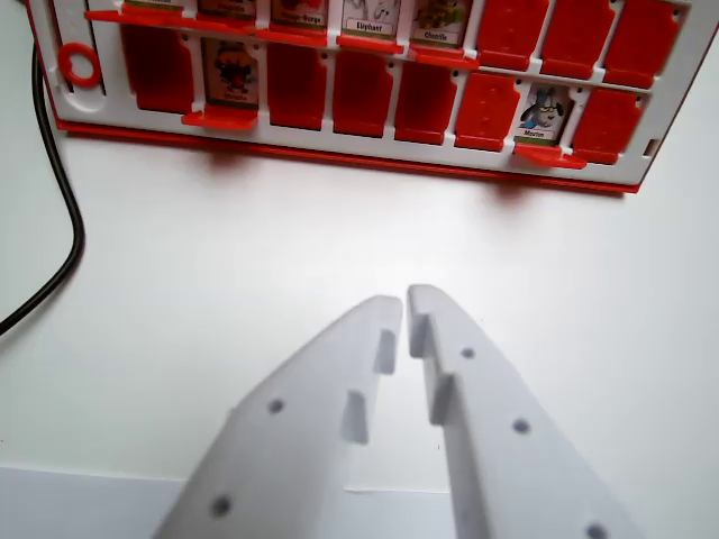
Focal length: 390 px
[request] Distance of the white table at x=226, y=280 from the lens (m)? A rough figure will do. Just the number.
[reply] 0.19
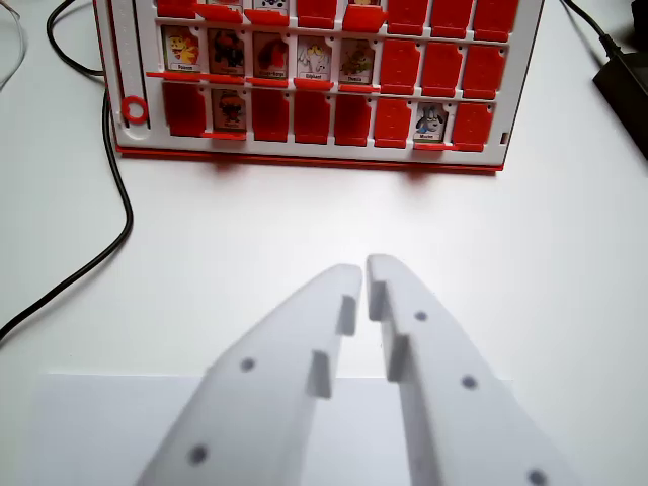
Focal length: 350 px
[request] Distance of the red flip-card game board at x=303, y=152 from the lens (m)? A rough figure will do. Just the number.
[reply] 0.28
